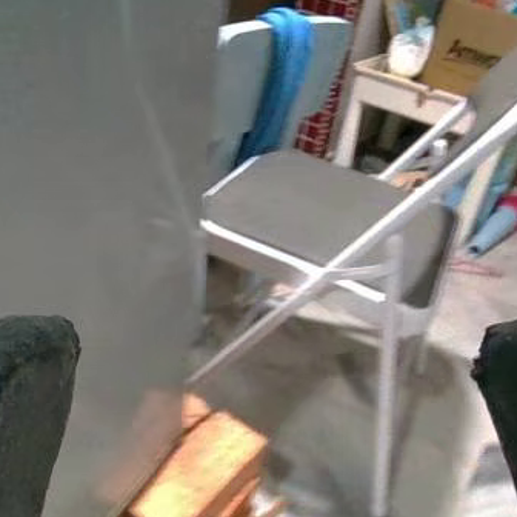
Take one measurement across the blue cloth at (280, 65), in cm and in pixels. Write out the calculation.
True span ~ 23.9 cm
Endpoints: (267, 151), (289, 8)
Span in the image = sqrt((289 - 267)**2 + (151 - 8)**2) = 145 px
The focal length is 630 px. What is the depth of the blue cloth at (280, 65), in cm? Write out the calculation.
Depth = focal length * true span / span in the image = 630 * 23.9 / 145 = 103.8 cm
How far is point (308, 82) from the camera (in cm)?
115.8
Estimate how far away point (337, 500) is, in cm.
104.4
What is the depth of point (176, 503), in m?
0.780
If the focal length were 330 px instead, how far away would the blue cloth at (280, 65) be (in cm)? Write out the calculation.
Depth = focal length * true span / span in the image = 330 * 23.9 / 145 = 54.4 cm
